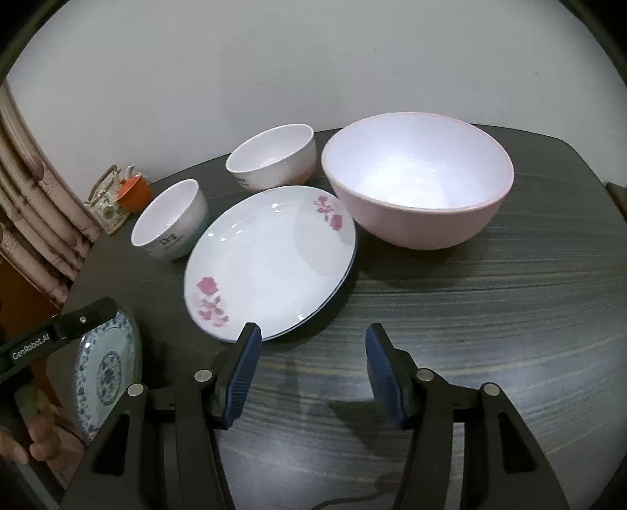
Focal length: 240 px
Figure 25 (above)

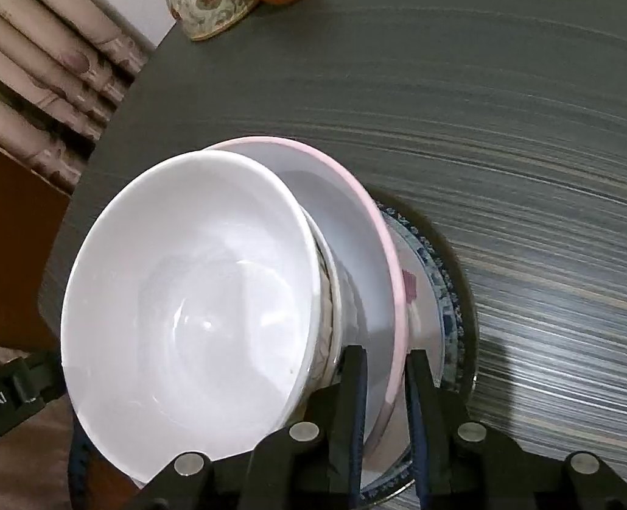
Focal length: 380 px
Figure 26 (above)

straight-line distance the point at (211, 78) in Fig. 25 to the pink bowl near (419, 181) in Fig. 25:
41.0 cm
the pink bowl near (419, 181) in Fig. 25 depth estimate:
22.4 cm
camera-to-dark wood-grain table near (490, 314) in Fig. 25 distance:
15.5 cm
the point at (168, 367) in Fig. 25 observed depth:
20.8 cm
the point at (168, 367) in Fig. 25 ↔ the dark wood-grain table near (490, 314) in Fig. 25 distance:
31.1 cm
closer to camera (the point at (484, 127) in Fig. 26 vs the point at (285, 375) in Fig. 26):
the point at (285, 375) in Fig. 26
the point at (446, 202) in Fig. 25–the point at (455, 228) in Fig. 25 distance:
9.4 cm
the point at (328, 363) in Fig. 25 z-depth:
17.2 cm
